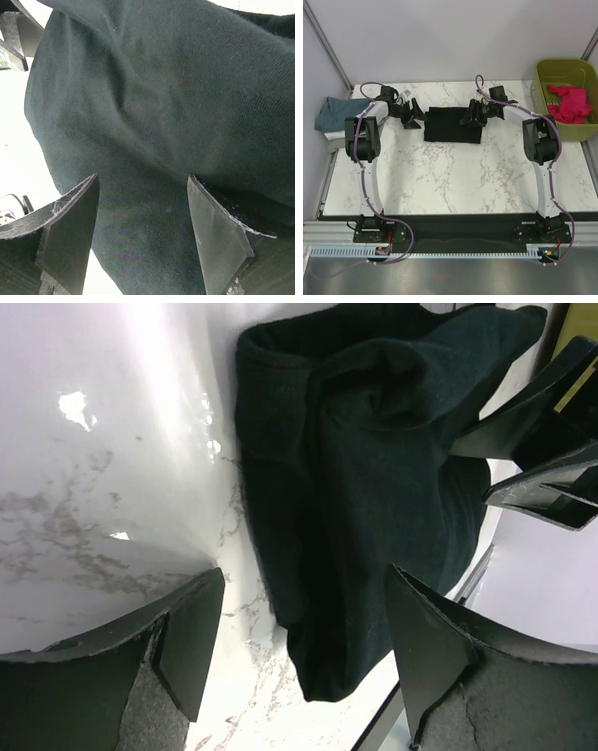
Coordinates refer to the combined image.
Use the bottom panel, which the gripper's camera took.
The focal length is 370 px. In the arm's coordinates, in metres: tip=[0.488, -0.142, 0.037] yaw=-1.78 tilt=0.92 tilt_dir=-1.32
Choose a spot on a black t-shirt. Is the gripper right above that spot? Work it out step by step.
Black t-shirt: pixel (365, 488)
Going straight down, the gripper lands at: (263, 555)
Error right in the picture ≈ 0.031 m
Error up in the picture ≈ 0.030 m
Picture right, in the arm's axes = (cos(yaw), sin(yaw)) = (cos(-1.78), sin(-1.78)) = (-0.208, -0.978)
Picture up, in the arm's axes = (-sin(yaw), cos(yaw)) = (0.978, -0.208)
Move = error right · picture right + error up · picture up = 0.031 · (-0.208, -0.978) + 0.030 · (0.978, -0.208) = (0.023, -0.037) m
Goal = tip + move = (0.488, -0.142) + (0.023, -0.037) = (0.511, -0.179) m
Distance to move = √(0.023² + (-0.037)²) = 0.044 m
Lined up (within 0.02 m)? 0.044 ≥ 0.02, so no
